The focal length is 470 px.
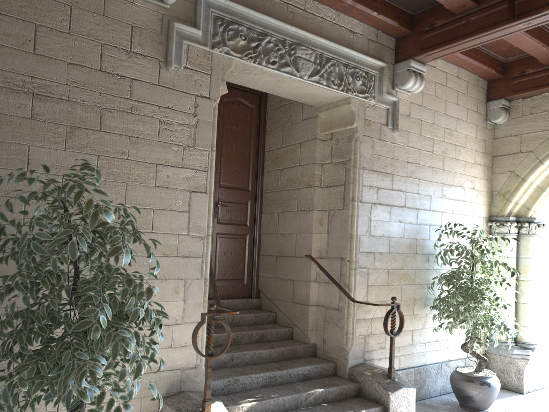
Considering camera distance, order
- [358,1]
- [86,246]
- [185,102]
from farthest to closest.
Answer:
[358,1] > [185,102] > [86,246]

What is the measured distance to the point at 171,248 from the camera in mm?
2865

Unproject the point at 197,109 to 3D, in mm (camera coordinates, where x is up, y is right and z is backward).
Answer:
(740, -484, -2969)

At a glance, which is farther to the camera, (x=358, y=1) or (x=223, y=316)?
(x=223, y=316)

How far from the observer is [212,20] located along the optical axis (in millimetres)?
3016

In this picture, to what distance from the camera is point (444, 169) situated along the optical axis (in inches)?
178

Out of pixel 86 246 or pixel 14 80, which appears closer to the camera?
pixel 86 246

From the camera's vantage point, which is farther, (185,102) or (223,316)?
(223,316)

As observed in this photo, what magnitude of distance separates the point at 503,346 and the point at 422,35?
3.12 metres

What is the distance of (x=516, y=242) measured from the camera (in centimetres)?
489

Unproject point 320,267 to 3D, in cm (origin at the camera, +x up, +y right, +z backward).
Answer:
(-32, 38, -390)

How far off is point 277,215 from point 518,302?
104 inches

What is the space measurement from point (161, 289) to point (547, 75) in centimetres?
410

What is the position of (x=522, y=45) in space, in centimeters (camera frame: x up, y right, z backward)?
(158, 214, -410)

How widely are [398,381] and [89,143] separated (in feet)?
8.91

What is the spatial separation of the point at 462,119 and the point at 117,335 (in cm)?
407

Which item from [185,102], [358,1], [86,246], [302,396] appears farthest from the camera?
[358,1]

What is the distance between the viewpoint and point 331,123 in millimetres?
4021

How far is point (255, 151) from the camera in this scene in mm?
4670

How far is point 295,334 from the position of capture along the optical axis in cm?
419

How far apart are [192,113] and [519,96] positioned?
3531mm

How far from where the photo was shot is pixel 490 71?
4.71m

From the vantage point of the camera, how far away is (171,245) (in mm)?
2864
